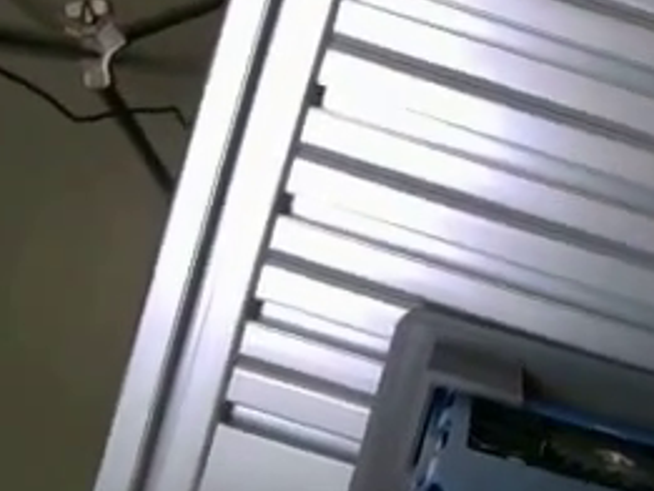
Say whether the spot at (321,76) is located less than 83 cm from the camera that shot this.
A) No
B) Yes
B) Yes
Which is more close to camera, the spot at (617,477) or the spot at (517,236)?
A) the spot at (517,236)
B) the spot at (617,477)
B) the spot at (617,477)
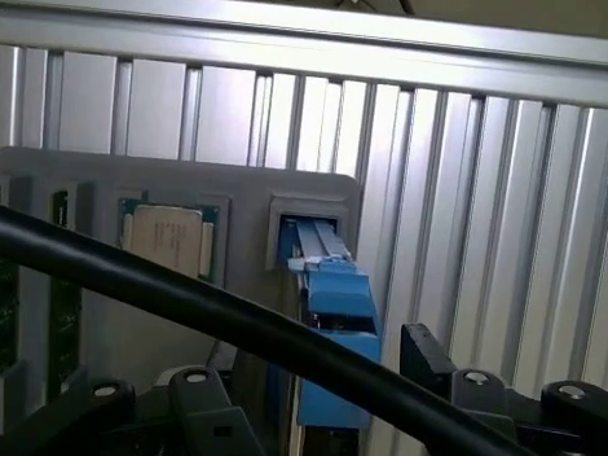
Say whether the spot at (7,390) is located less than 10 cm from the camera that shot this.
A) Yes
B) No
B) No
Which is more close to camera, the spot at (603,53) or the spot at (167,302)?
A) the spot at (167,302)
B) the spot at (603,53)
A) the spot at (167,302)
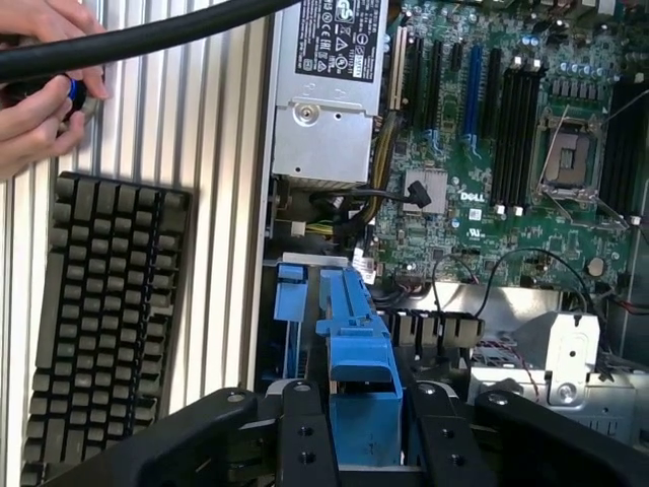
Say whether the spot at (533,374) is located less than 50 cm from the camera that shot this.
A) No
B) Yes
B) Yes
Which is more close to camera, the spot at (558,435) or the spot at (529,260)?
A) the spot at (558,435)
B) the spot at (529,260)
A) the spot at (558,435)
